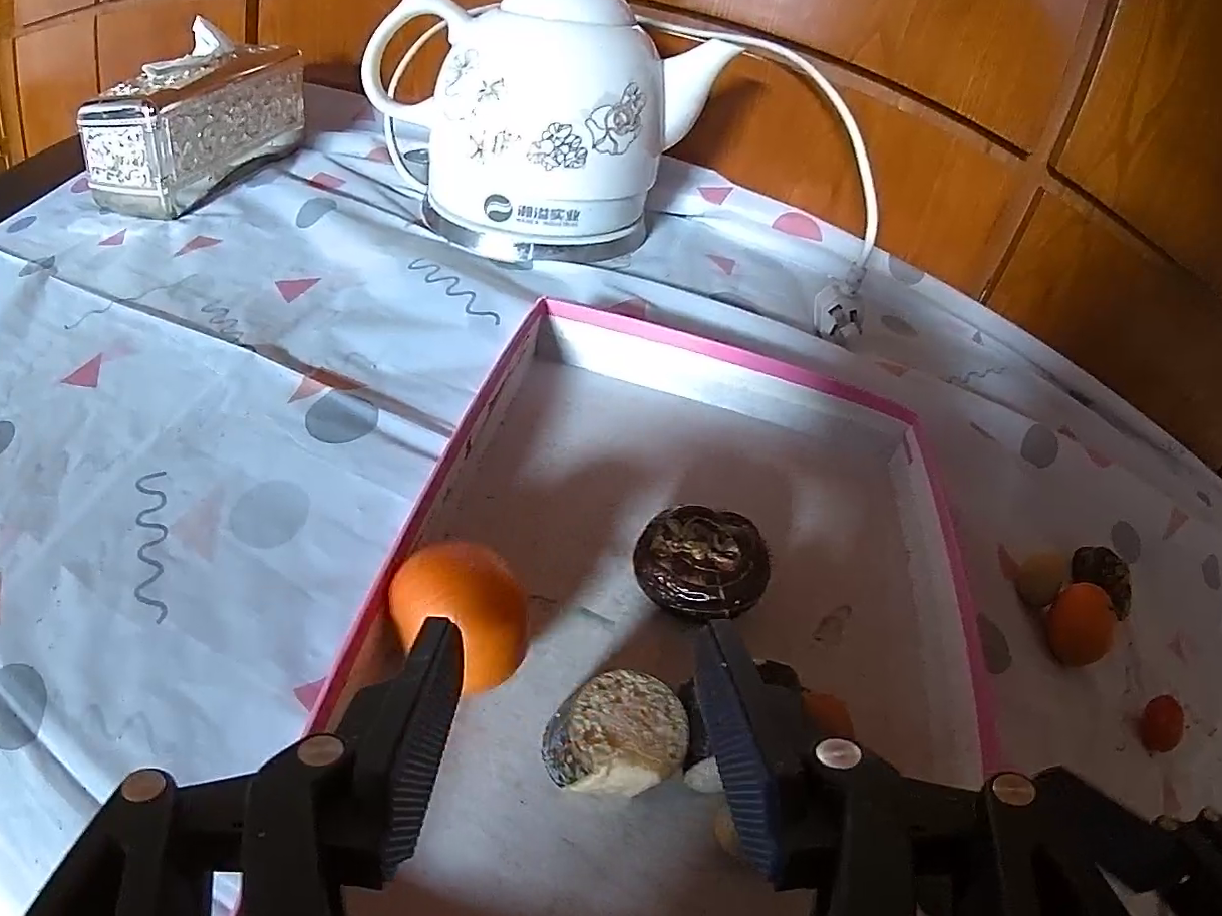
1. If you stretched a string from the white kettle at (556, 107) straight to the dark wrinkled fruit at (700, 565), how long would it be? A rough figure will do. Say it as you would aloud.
Ten inches
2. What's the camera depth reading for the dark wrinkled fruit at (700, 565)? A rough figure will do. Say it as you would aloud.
Seven inches
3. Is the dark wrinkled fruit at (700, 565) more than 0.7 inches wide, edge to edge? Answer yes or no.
Yes
